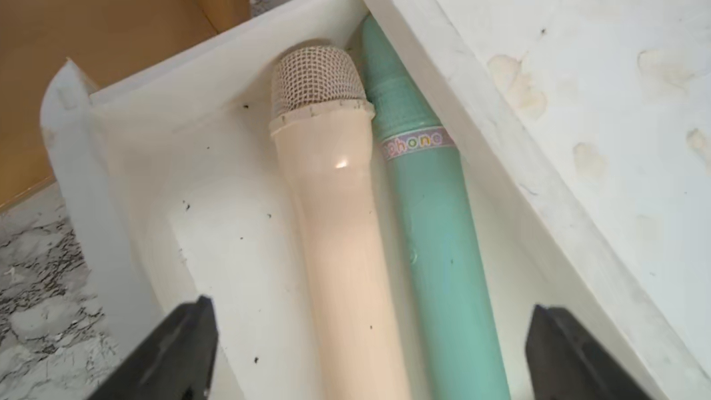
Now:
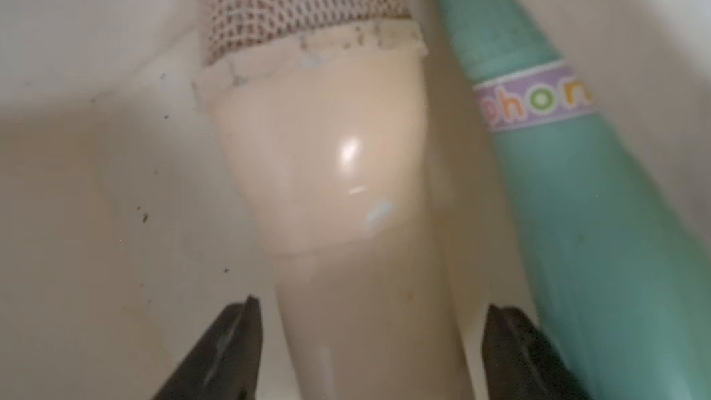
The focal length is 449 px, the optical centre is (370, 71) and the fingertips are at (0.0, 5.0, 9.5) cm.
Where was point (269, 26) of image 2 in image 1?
[324, 96]
